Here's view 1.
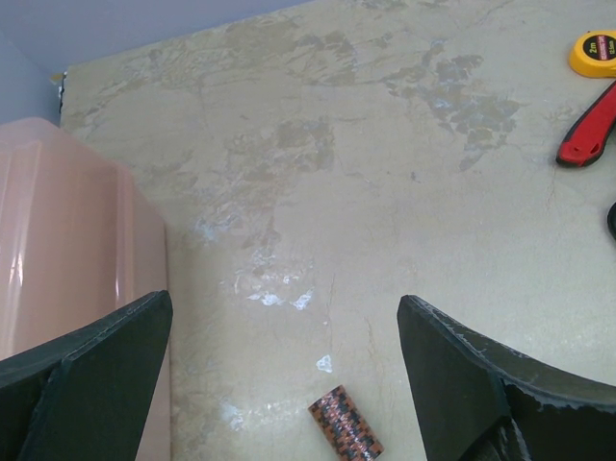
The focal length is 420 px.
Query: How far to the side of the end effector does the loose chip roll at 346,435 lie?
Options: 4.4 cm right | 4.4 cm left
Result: 4.4 cm right
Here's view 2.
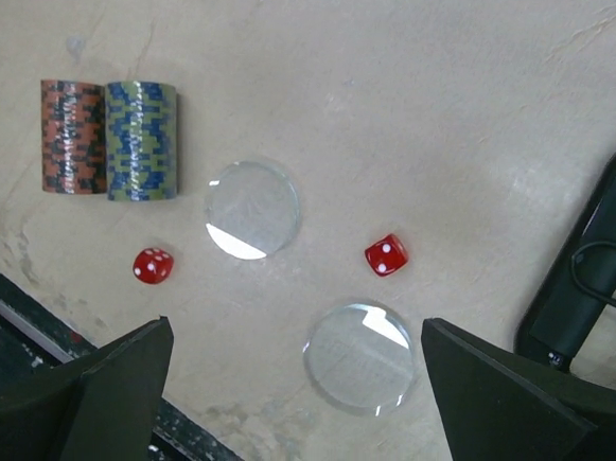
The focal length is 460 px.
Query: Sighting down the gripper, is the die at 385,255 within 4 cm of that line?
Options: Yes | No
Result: No
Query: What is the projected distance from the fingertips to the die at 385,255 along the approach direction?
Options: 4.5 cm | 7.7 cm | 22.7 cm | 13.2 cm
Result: 7.7 cm
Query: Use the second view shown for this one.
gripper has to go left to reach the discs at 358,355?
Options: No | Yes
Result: No
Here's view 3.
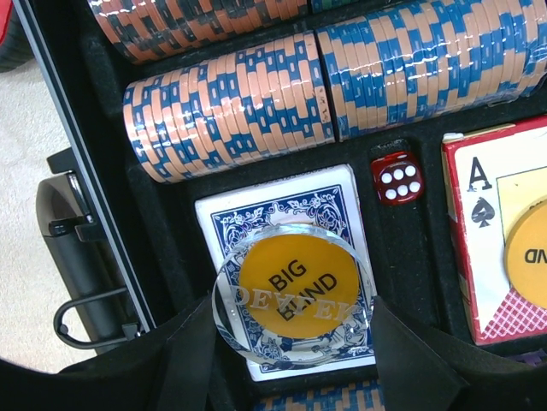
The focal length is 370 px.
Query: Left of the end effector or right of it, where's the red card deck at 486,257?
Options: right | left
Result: right
